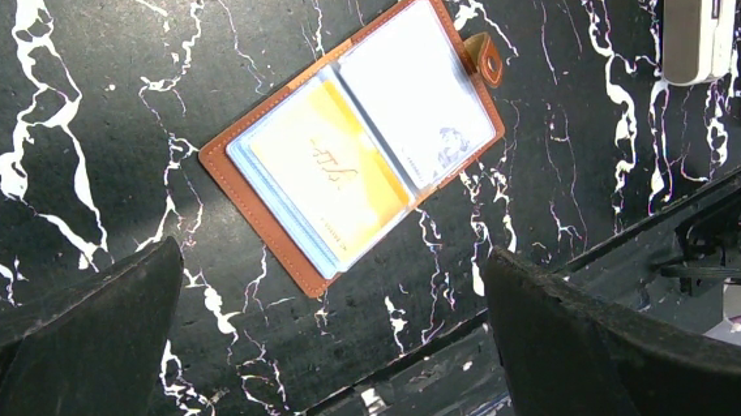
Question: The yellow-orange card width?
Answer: 53 millimetres

